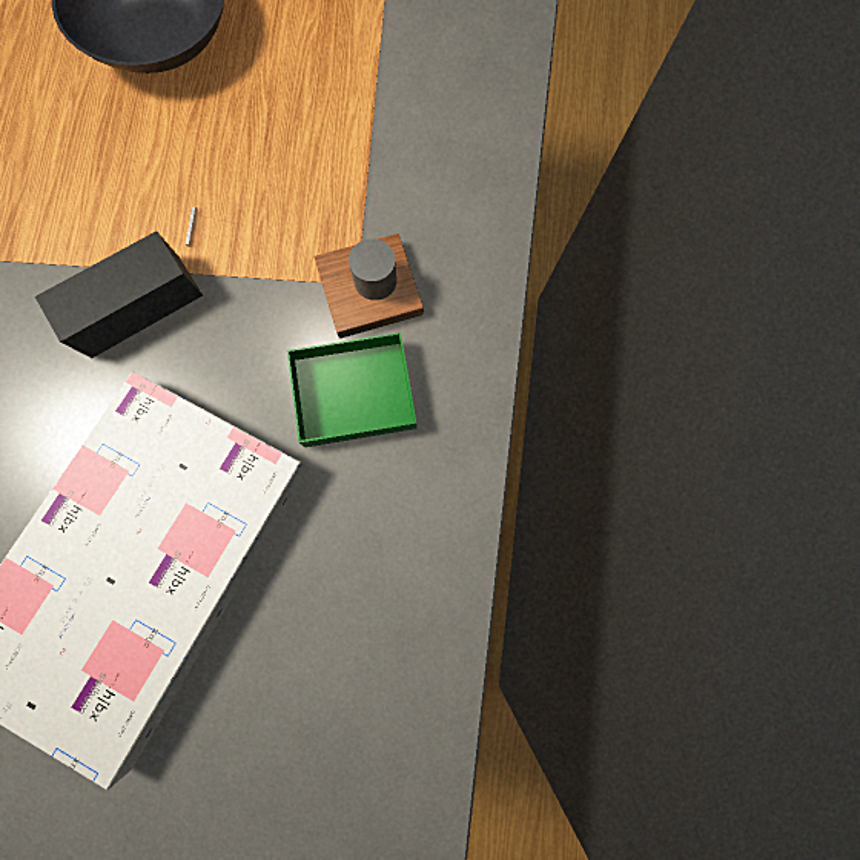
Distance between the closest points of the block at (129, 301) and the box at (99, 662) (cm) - 4.3cm
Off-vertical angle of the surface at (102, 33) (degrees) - 54°
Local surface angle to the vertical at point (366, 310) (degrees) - 90°
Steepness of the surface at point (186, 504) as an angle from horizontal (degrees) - 0°
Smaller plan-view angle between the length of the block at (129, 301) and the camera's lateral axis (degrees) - 33°
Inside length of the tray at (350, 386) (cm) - 8.6cm
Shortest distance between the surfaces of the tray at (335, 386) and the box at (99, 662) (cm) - 1.2cm
